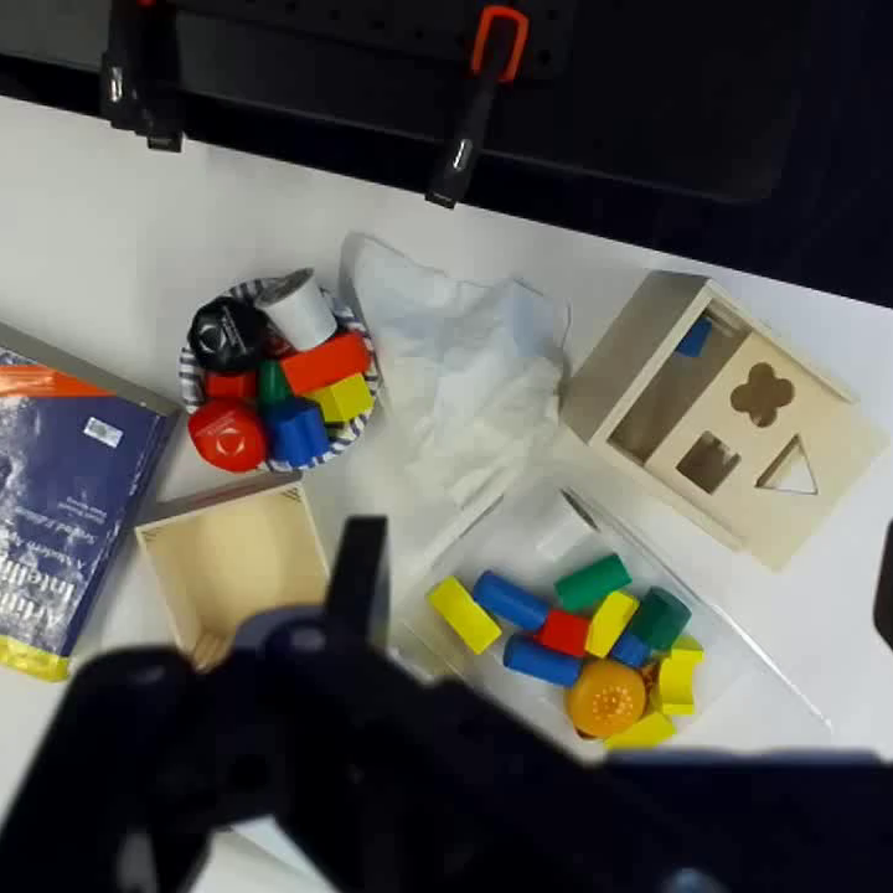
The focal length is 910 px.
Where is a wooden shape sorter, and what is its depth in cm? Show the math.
Position in the image: (715, 411)
Opposite edges: (667, 490), (778, 342)
Span in the image = √((778 − 667)² + (490 − 342)²) = 185 px
True span ≈ 13.1 cm
Distance = focal length × true span / span in the image = 910 × 13.1 / 185 = 64.4 cm
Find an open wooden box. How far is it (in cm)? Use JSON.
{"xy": [236, 559], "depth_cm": 74.7}
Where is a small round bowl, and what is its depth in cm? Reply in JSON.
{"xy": [192, 382], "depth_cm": 67.0}
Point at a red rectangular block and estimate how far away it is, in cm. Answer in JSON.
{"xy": [328, 364], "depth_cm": 66.4}
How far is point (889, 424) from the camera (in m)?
0.797
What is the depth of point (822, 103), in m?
1.505
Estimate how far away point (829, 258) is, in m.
1.569
